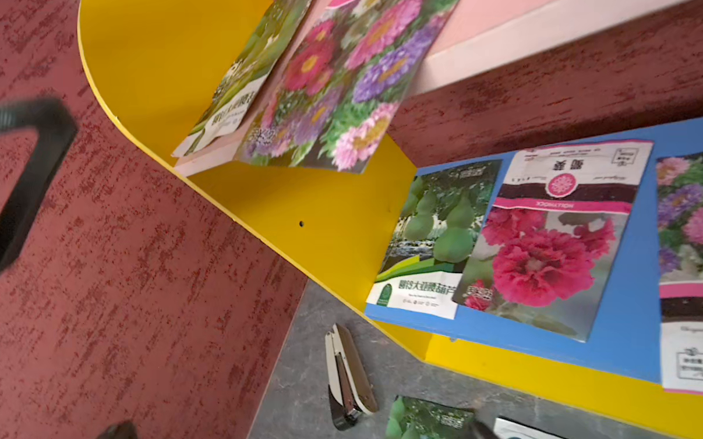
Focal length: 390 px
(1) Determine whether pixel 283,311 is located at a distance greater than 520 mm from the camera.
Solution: yes
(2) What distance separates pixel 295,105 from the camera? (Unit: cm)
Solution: approximately 18.8 cm
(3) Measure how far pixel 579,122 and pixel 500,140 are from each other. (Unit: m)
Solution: approximately 0.101 m
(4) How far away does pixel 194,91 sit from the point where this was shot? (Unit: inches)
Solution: approximately 13.0 in
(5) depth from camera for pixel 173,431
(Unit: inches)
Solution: approximately 25.5 in
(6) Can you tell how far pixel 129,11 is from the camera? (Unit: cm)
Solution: approximately 29.6 cm
